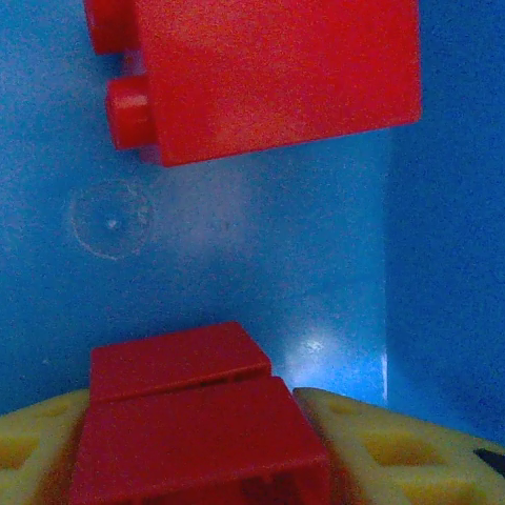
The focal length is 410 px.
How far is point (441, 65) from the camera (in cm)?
8.7
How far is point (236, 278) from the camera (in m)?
0.103
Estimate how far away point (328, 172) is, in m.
0.101
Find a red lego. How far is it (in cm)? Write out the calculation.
Pixel: (178, 363)
Edges: (91, 375), (258, 347)
Apparent span = √((258 − 91)² + (375 − 347)²) = 169 px
True span ≈ 3.4 cm
Distance = focal length × true span / apparent span = 410 × 3.4 / 169 = 8.2 cm
